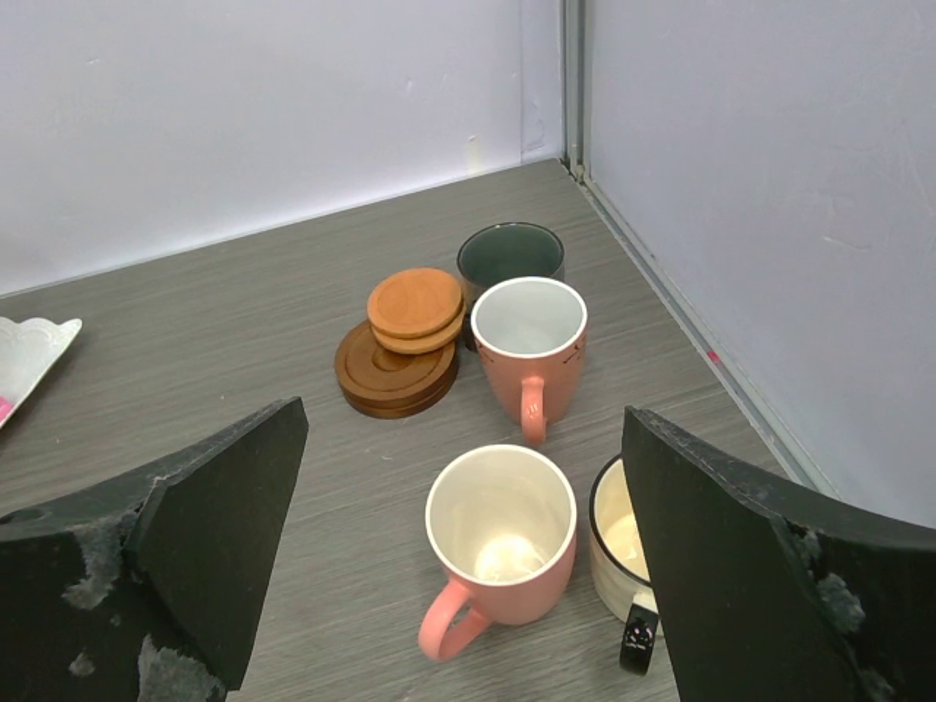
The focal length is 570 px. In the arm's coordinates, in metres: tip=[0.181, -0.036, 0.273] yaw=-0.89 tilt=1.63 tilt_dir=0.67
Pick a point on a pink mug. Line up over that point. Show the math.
Pink mug: at (502, 503)
Spot straight below the gripper: (535, 683)
Offset right in the picture ~ -0.011 m
Offset up in the picture ~ 0.087 m
Picture right, in the arm's axes = (cos(yaw), sin(yaw)) = (cos(-0.89), sin(-0.89)) = (0.629, -0.777)
Picture up, in the arm's axes = (-sin(yaw), cos(yaw)) = (0.777, 0.629)
Move = offset right * picture right + offset up * picture up = -0.011 * (0.629, -0.777) + 0.087 * (0.777, 0.629) = (0.061, 0.063) m
Target = tip + move = (0.181, -0.036) + (0.061, 0.063) = (0.242, 0.027) m
Distance to move = sqrt(0.061**2 + 0.063**2) = 0.088 m
Lined up before moving (within 0.02 m)? 0.088 >= 0.02, so no
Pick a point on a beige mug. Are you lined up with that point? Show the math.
Beige mug: at (638, 620)
Spot straight below the gripper: (535, 683)
Offset right in the picture ~ 0.059 m
Offset up in the picture ~ 0.014 m
Picture right, in the arm's axes = (cos(yaw), sin(yaw)) = (cos(-0.89), sin(-0.89)) = (0.629, -0.777)
Picture up, in the arm's axes = (-sin(yaw), cos(yaw)) = (0.777, 0.629)
Move = offset right * picture right + offset up * picture up = 0.059 * (0.629, -0.777) + 0.014 * (0.777, 0.629) = (0.048, -0.037) m
Target = tip + move = (0.181, -0.036) + (0.048, -0.037) = (0.229, -0.073) m
Distance to move = sqrt(0.048**2 + (-0.037)**2) = 0.061 m
Lined up (within 0.02 m)? 0.061 >= 0.02, so no
